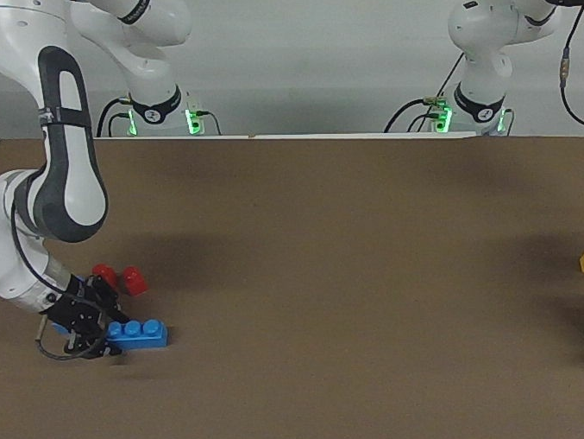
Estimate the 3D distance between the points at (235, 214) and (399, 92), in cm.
107.2
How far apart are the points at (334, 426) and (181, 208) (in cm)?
55.0
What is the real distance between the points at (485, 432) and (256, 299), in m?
0.457
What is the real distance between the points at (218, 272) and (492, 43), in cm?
75.5
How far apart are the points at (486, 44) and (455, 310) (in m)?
0.581
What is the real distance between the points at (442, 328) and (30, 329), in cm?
74.2
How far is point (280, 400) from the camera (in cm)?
88.5
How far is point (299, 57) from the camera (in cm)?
179.3
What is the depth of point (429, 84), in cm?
189.8
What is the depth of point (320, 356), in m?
0.932
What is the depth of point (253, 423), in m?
0.862
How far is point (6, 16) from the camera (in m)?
0.689
